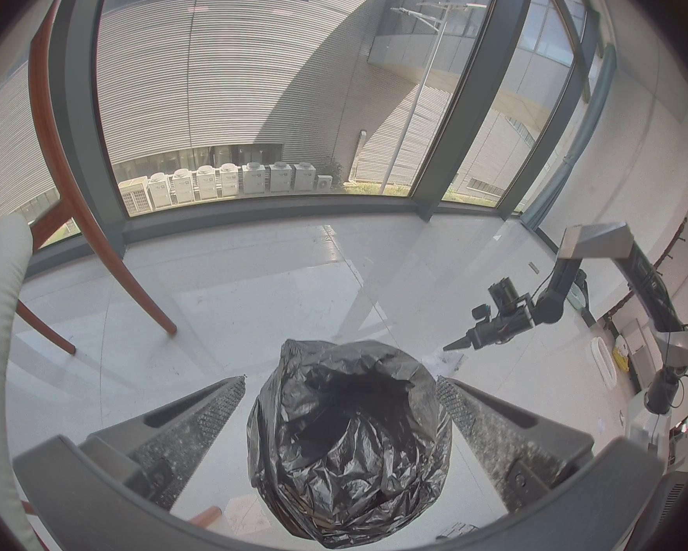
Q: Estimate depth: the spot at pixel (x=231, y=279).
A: 532 mm
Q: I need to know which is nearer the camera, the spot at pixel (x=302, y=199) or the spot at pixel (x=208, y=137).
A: The spot at pixel (x=208, y=137)
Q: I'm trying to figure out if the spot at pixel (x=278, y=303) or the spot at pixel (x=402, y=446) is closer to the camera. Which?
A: The spot at pixel (x=402, y=446)
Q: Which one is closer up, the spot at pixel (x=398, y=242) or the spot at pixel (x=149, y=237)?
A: The spot at pixel (x=149, y=237)
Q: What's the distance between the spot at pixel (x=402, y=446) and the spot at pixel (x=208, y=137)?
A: 848 mm
